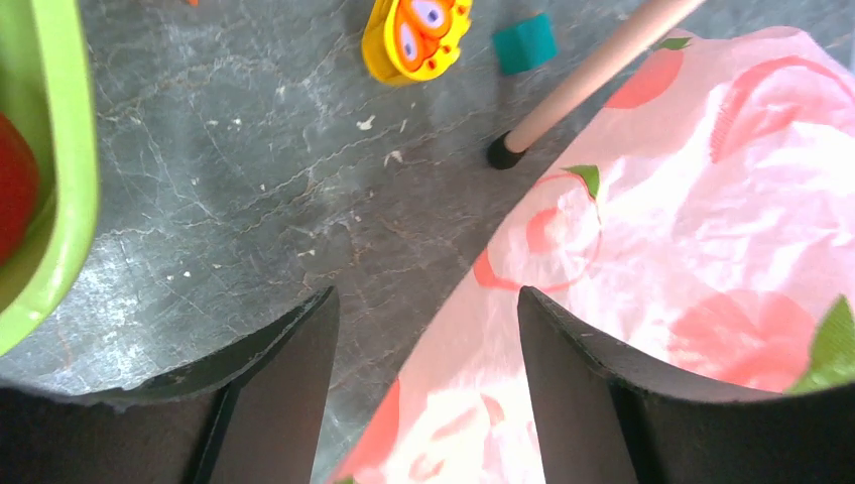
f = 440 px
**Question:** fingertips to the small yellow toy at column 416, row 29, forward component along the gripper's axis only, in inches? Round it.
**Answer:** 5 in

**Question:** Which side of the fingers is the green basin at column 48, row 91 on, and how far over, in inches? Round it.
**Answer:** left by 4 in

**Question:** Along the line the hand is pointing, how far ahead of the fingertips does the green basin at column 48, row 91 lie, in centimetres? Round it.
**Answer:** 2 cm

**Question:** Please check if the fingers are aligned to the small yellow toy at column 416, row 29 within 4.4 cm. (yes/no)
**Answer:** yes

